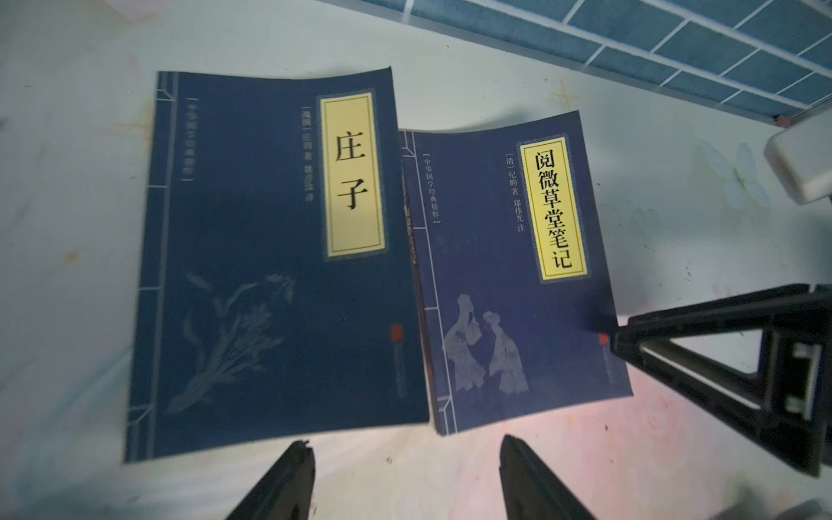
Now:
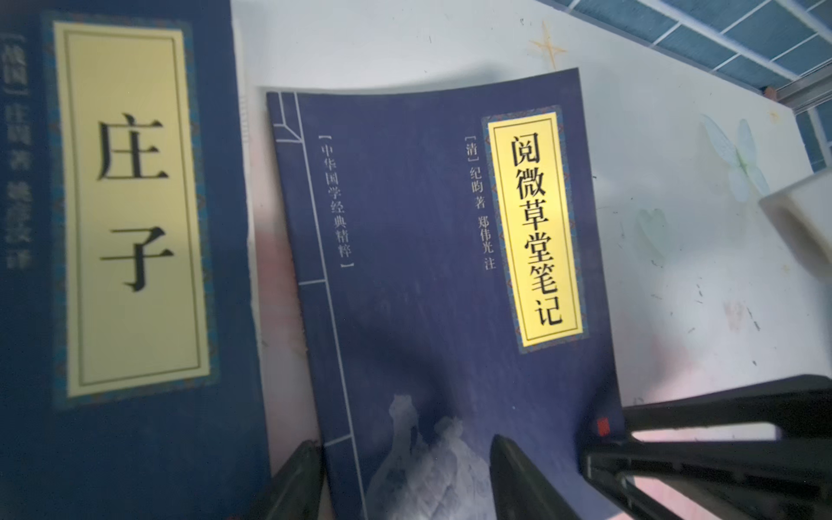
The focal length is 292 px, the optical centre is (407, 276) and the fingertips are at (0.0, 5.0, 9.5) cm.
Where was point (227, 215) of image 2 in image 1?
[392, 176]
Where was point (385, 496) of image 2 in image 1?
[454, 343]
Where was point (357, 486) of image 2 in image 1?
[440, 333]
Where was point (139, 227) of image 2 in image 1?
[353, 179]
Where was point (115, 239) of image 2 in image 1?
[343, 186]
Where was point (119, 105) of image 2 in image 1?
[344, 128]
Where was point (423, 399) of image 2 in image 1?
[476, 299]
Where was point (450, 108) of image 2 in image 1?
[495, 139]
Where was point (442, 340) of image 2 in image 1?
[489, 266]
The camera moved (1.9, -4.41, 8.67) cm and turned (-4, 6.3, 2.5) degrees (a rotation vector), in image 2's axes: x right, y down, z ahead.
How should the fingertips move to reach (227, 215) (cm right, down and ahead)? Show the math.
Match in image 1: (392, 176)
Lens distortion: small
Without the rotation = (392, 176) rotated by (4, -6.3, -2.5) degrees = (354, 153)
Parallax in x = 354 - 227 = 127 px
Pixels from centre = 354 - 407 = -53 px
Depth = (focal length × move right - pixels from centre × move ahead) / parallax = (292 × 1.9 - (-53) × 8.67) / 127 = (554.8 - (-459.51)) / 127 = 1014.31 / 127 = 8.0 cm
Right of the camera = (x - centre x) × depth / focal length = (227 - 407) × 8.0 / 292 = -4.9 cm
Down from the camera = (y - centre y) × depth / focal length = (215 - 276) × 8.0 / 292 = -1.7 cm
From the fingertips = (right, down, depth) - fingertips = (-4.9, -1.7, 8.0) - (0.0, 5.0, 9.5) = (-4.9, -6.7, -1.5) cm
Would the fingertips close on that exact spot? no
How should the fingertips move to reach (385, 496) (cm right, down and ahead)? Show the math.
Match in image 1: (454, 343)
Lens distortion: small
Without the rotation = (454, 343) rotated by (4, -6.3, -2.5) degrees = (423, 320)
Parallax in y = 320 - 496 = -176 px
Pixels from centre = 320 - 276 = 44 px
Depth = (focal length × move down - pixels from centre × move ahead) / parallax = (292 × (-4.41) - 44 × 8.67) / (-176) = (-1287.72 - 381.48) / (-176) = -1669.2 / (-176) = 9.5 cm
Right of the camera ≈ -0.7 cm
Down from the camera ≈ 6.7 cm
From the fingertips = (right, down, depth) - fingertips = (-0.7, 6.7, 9.5) - (0.0, 5.0, 9.5) = (-0.7, 1.7, 0.0) cm
Would the fingertips close on that exact spot? maybe
